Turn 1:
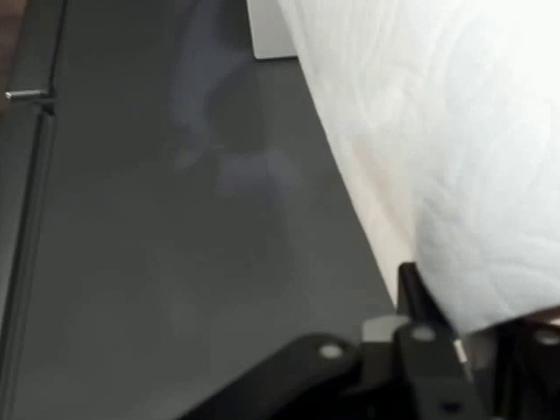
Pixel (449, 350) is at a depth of 12 cm.
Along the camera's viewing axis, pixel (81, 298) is 65 cm out.
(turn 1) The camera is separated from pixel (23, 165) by 77 cm.
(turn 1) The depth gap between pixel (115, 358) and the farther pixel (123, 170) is 14 cm.
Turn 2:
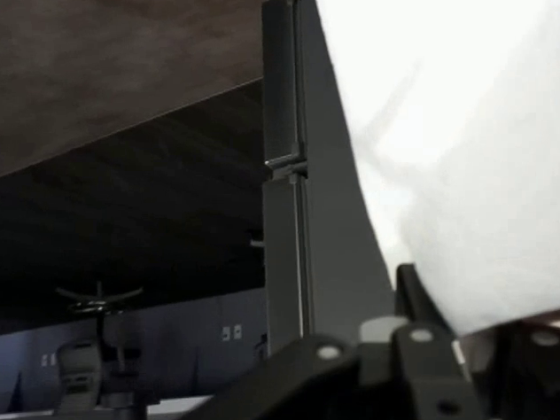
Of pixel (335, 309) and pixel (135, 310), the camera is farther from pixel (135, 310).
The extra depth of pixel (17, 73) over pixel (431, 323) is 207 cm.
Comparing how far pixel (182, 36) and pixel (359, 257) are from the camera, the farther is pixel (182, 36).
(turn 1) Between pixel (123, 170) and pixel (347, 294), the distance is 30 cm.
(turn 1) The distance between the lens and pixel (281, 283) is 63 cm.
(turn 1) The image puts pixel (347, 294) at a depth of 62 cm.
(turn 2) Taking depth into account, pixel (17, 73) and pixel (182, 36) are 57 cm apart.
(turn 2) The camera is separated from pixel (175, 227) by 368 cm.
